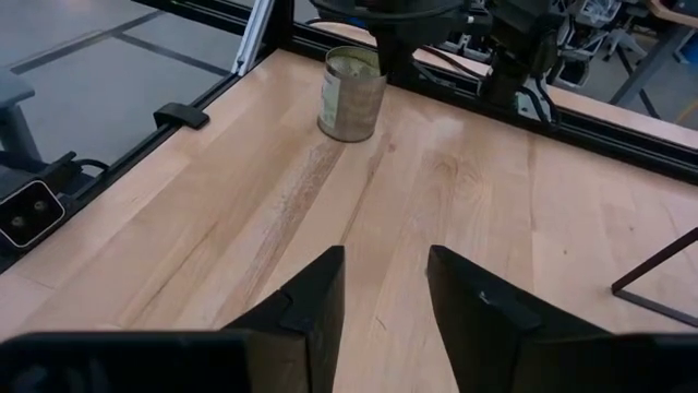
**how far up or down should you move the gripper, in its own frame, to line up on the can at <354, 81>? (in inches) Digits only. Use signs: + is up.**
1.5

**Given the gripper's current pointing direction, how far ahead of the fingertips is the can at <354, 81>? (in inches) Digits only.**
12.5

